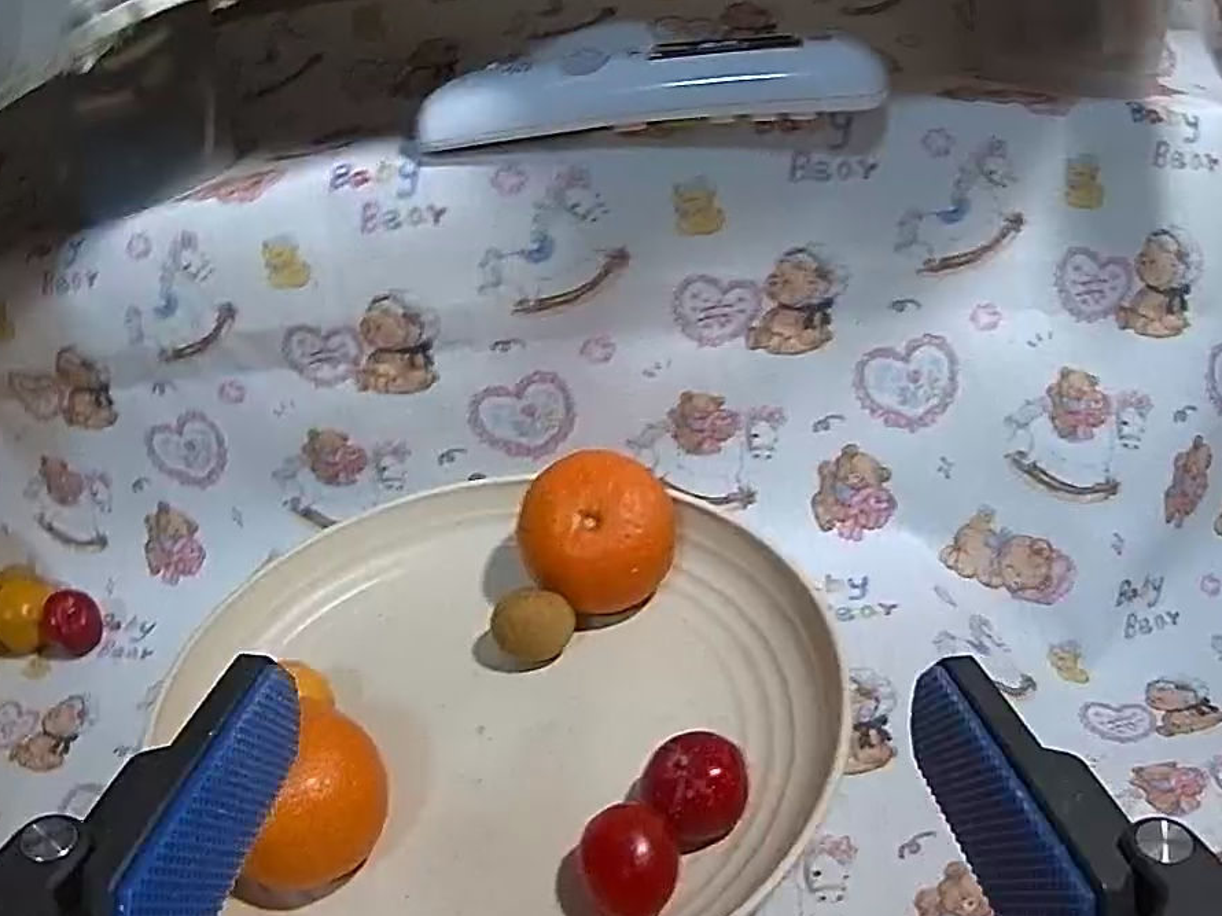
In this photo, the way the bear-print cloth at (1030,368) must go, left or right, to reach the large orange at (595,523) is left.
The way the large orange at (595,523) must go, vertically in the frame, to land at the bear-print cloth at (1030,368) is up.
